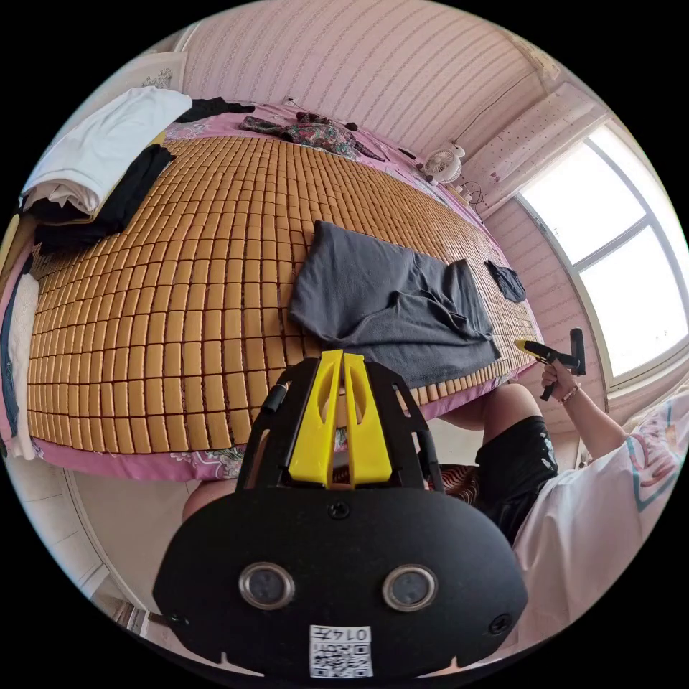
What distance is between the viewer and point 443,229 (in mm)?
693

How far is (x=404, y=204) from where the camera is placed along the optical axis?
0.608 meters

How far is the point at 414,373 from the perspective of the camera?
0.335 metres

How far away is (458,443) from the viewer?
3.837 ft

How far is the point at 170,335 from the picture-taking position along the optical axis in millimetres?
195

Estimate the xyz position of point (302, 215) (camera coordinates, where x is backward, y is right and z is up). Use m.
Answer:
(-0.361, -0.093, 0.283)

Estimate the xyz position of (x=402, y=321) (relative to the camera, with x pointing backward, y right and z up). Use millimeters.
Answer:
(-363, 103, 55)

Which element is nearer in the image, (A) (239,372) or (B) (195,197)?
(A) (239,372)

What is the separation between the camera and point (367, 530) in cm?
4.0

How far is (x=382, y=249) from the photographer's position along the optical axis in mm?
413

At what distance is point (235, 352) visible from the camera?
22.8cm

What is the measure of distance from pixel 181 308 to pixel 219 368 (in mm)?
102

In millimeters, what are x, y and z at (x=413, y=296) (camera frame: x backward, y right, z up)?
(-401, 139, 115)

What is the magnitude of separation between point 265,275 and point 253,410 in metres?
0.192

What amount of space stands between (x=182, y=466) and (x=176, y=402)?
8.2 centimetres

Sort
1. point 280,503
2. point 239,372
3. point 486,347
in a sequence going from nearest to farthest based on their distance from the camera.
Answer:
1. point 280,503
2. point 239,372
3. point 486,347

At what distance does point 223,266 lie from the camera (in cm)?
25.2

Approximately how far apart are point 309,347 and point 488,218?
2.422 metres

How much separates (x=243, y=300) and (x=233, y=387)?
0.395ft

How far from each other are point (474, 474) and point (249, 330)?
59.2 centimetres

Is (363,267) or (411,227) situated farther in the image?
(411,227)

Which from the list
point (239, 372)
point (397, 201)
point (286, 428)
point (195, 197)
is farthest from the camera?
point (397, 201)

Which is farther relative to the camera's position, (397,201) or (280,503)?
(397,201)
